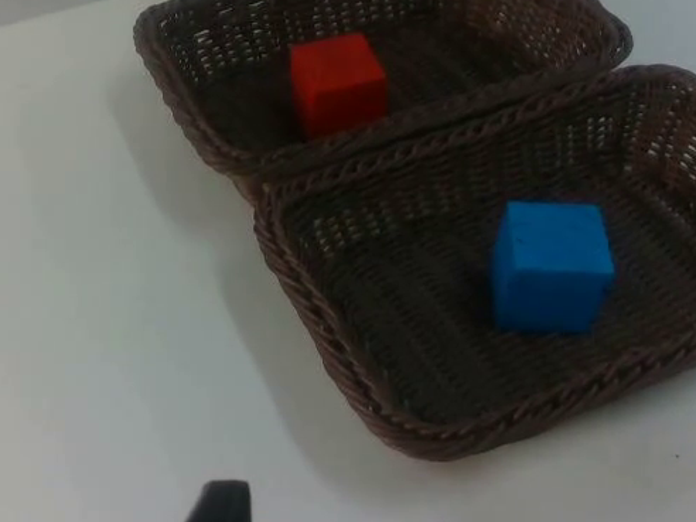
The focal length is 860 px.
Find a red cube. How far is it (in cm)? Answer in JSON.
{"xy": [337, 81], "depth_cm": 53.9}
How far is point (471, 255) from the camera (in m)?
0.516
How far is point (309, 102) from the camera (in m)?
0.543
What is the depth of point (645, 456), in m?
0.441
